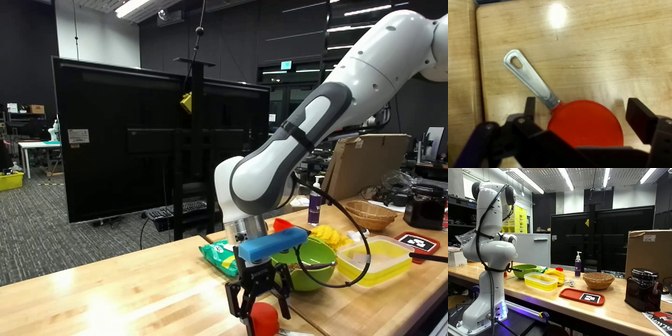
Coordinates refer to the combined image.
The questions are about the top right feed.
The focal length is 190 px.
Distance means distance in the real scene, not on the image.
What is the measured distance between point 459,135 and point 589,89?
0.453 feet

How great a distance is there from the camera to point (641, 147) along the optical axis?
17.8 centimetres

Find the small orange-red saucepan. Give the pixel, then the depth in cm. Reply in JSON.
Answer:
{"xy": [586, 124], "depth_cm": 14.4}

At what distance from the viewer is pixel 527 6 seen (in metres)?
0.20

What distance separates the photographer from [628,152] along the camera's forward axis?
0.312 ft

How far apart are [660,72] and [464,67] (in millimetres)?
196

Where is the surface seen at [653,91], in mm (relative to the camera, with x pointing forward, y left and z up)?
(184, -88, -7)

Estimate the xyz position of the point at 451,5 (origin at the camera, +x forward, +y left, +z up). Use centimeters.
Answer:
(19.9, 11.8, 8.6)

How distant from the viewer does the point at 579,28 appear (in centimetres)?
19.4

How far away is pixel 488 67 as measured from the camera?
0.625ft

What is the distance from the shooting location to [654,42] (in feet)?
0.62

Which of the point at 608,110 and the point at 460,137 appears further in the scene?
the point at 460,137

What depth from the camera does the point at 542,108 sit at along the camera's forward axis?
0.18m

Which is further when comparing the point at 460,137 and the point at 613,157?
the point at 460,137

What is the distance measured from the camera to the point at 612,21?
0.636 ft

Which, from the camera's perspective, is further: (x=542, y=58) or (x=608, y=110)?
(x=542, y=58)

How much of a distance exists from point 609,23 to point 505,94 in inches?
5.01

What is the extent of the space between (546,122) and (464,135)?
8.4 centimetres
